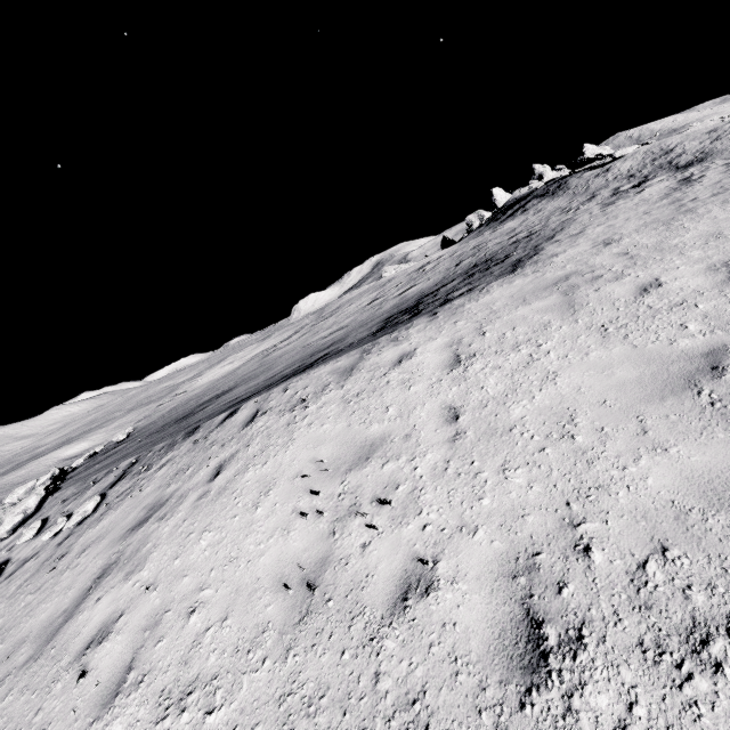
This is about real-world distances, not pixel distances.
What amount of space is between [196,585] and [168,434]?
762 cm

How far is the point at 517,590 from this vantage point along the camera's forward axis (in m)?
2.96

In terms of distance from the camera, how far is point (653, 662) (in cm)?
228

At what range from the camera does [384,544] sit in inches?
153

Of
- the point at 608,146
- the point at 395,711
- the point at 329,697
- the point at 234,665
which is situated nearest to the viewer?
the point at 395,711

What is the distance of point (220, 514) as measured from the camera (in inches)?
208

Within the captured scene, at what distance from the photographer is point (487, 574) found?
316 cm

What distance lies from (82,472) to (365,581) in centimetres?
1293

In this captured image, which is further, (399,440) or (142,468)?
(142,468)

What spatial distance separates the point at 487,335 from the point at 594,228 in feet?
24.7

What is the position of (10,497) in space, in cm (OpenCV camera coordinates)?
(-1183, 444, 1220)

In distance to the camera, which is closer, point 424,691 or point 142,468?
point 424,691

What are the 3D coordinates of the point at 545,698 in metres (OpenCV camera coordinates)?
(1.16, 2.15, 2.35)

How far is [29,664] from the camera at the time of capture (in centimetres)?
476

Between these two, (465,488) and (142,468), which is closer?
(465,488)

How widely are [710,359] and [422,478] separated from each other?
11.4 ft

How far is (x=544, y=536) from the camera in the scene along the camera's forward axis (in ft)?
10.6

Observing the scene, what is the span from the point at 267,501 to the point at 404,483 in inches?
79.7

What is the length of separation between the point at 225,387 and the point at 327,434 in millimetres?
12293

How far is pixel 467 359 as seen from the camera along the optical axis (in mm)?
6164

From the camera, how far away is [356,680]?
292cm

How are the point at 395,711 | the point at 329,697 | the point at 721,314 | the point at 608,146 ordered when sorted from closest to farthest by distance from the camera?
1. the point at 395,711
2. the point at 329,697
3. the point at 721,314
4. the point at 608,146

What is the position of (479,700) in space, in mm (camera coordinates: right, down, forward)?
(780, 2286, 2484)
